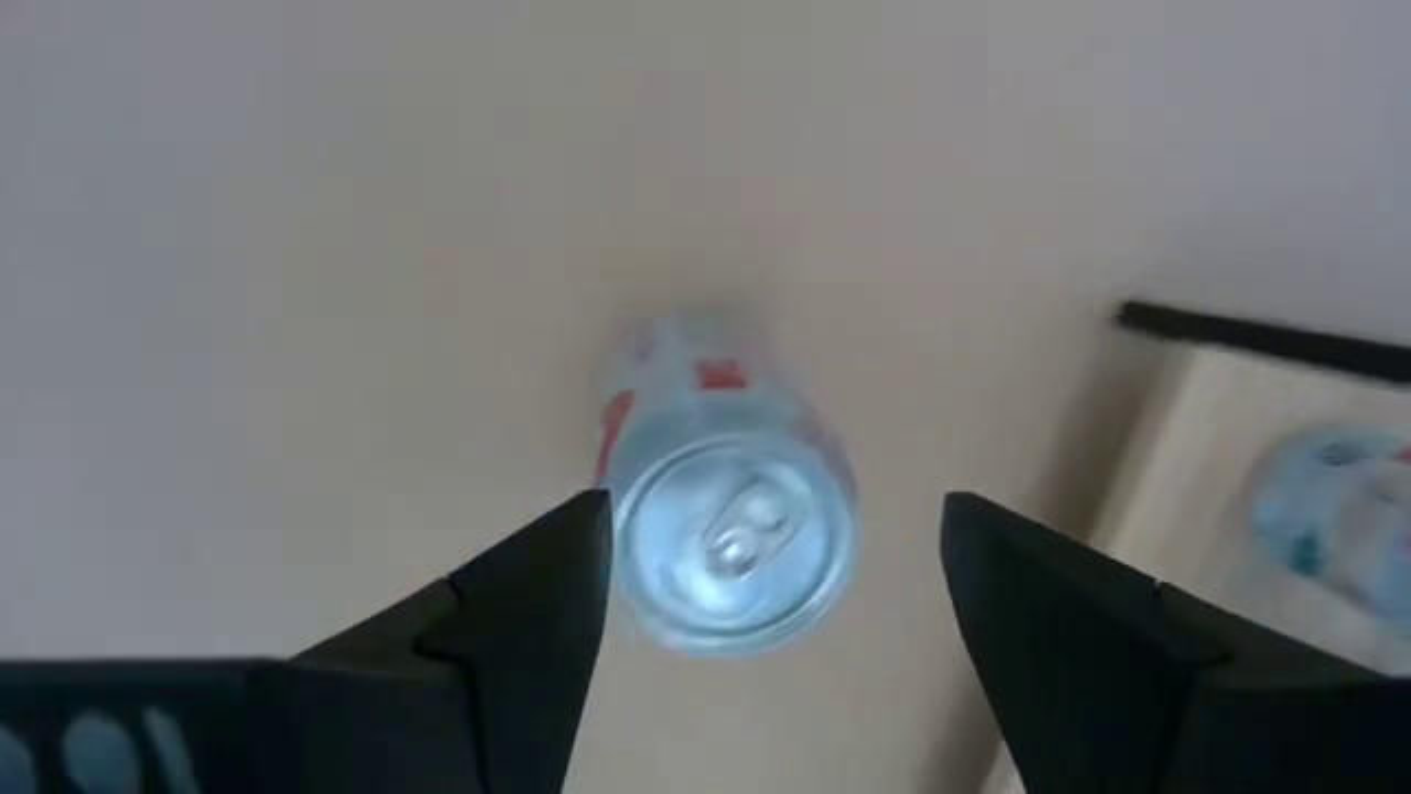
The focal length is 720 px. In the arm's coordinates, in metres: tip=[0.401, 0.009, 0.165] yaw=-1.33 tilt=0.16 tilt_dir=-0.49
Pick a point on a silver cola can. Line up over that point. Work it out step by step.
Silver cola can: at (722, 462)
Going straight down, the gripper lands at: (743, 441)
Offset right in the image ≈ -0.004 m
Offset up in the image ≈ -0.004 m
Image right, in the arm's axes = (cos(yaw), sin(yaw)) = (cos(-1.33), sin(-1.33)) = (0.238, -0.971)
Image up, in the arm's axes = (-sin(yaw), cos(yaw)) = (0.971, 0.238)
Move = offset right × image right + offset up × image up = -0.004 × (0.238, -0.971) + (-0.004) × (0.971, 0.238) = (-0.005, 0.003) m
New position = tip + move = (0.401, 0.009) + (-0.005, 0.003) = (0.396, 0.012) m
Length of the move = √((-0.005)² + 0.003²) = 0.006 m
Lined up to begin with (within 0.02 m)? 0.006 < 0.02, so yes
